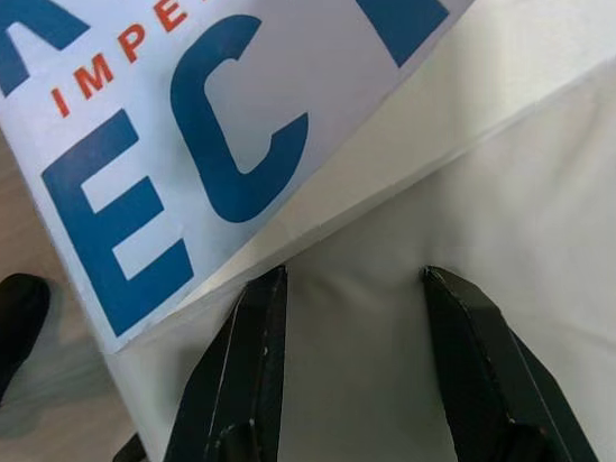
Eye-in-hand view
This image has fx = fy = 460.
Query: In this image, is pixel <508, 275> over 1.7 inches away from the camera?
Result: yep
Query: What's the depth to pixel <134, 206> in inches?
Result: 3.6
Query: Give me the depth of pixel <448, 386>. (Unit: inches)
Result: 3.5
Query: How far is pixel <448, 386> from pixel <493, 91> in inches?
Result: 2.4
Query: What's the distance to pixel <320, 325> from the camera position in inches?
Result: 4.2
